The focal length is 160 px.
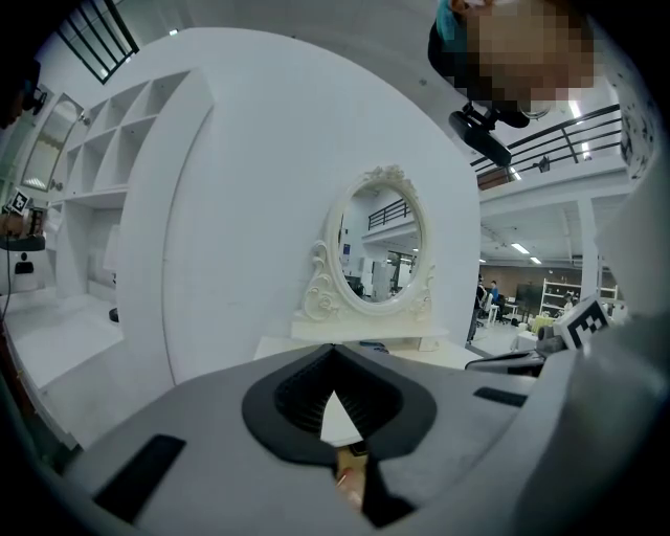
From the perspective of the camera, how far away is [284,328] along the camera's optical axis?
0.63 meters

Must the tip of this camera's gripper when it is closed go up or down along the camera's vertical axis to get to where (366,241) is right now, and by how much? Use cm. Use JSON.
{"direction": "up", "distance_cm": 17.8}

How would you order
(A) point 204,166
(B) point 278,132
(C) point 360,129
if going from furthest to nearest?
(C) point 360,129
(B) point 278,132
(A) point 204,166

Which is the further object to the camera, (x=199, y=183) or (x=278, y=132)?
(x=278, y=132)

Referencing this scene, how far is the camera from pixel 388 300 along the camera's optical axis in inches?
28.67

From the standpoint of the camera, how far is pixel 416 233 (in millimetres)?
779

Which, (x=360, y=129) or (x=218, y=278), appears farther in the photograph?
(x=360, y=129)

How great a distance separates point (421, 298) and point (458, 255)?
42.6 centimetres

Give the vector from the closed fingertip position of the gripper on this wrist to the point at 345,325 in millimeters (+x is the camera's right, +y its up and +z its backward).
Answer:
(39, -186, -525)

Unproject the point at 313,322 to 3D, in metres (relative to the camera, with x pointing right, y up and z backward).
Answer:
(-0.085, -0.222, -0.610)

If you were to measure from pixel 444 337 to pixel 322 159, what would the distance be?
102.4 cm

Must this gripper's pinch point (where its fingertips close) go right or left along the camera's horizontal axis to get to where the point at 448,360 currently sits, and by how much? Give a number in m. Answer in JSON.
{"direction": "right", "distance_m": 0.485}

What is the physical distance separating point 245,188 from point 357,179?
47.9 centimetres

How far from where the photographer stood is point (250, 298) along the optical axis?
59.7cm

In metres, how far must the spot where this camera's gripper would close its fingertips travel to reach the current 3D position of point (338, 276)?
0.52

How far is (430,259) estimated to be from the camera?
2.455 ft

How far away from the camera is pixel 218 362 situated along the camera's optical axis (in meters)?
0.56

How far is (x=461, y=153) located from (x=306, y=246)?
4.654ft

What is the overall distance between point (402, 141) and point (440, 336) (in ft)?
3.51

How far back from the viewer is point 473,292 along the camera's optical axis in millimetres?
928

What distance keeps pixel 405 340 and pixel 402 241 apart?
0.51 m

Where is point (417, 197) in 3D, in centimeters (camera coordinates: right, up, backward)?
(41.5, 35.6, -70.6)

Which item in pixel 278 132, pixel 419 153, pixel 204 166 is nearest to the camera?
pixel 204 166

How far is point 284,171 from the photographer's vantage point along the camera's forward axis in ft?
1.98

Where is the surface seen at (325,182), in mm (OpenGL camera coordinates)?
(-43, 375, -646)

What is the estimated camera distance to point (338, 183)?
25.97 inches
